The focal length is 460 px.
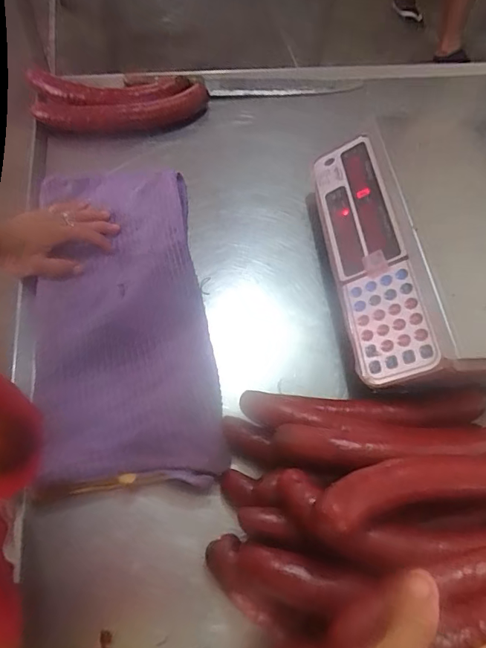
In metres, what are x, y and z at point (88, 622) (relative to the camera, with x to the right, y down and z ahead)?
(-0.134, 0.260, 0.398)

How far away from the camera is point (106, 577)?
0.419 metres

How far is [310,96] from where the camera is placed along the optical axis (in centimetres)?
80.2

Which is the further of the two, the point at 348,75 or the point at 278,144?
the point at 348,75

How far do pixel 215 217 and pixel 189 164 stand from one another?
11.1 centimetres

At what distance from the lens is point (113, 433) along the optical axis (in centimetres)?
46.5

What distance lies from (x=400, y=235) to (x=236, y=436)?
0.963 feet

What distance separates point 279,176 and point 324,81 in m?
0.254

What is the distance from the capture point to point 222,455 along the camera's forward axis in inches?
18.08

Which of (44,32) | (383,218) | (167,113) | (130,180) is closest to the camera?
(383,218)

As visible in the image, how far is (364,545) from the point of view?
13.77 inches

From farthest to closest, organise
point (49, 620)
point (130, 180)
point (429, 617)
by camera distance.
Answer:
point (130, 180) > point (49, 620) > point (429, 617)

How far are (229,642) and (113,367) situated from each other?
0.286 metres

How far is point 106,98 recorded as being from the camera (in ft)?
2.321

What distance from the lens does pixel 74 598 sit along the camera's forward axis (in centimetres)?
40.7

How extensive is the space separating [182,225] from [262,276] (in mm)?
131

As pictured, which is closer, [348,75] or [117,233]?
[117,233]

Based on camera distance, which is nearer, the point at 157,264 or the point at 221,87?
the point at 157,264

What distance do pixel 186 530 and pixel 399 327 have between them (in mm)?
302

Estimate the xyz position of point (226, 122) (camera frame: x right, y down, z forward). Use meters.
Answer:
(-0.027, -0.330, 0.750)

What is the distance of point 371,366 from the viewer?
0.494 m

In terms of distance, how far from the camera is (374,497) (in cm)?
33.8

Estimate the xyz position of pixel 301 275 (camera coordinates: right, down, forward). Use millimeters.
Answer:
(78, -65, 608)
